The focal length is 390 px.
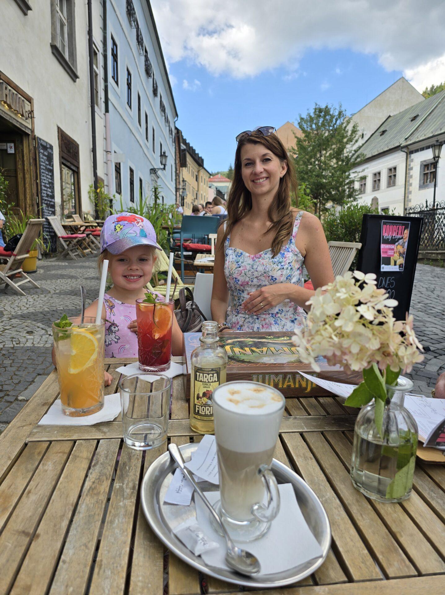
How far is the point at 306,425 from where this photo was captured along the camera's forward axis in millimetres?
988

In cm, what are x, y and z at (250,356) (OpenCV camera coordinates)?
(9, 18, 119)

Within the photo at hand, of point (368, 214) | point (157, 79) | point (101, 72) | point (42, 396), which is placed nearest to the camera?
point (42, 396)

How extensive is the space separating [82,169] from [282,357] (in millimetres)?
11325

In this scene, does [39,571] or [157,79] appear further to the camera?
[157,79]

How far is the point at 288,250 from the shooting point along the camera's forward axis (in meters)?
2.09

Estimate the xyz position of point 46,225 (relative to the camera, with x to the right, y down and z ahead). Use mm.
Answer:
(-3956, -1618, 8805)

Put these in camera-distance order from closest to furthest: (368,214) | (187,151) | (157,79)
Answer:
(368,214) < (157,79) < (187,151)

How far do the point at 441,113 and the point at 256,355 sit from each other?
83.4 ft

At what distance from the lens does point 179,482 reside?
74 centimetres

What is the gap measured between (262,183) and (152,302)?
3.62 feet

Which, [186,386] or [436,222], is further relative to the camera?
[436,222]

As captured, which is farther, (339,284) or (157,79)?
(157,79)

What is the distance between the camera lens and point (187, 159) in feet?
135

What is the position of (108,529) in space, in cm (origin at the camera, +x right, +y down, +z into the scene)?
(-19, 38, 64)

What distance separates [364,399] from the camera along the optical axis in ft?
2.37

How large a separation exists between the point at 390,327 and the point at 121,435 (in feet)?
2.13

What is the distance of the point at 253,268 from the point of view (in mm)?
2096

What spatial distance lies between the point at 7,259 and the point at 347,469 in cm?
660

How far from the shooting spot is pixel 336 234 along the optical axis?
780 centimetres

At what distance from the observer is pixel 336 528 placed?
66 centimetres

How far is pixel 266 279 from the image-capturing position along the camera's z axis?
2096mm

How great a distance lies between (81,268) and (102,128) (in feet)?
21.4
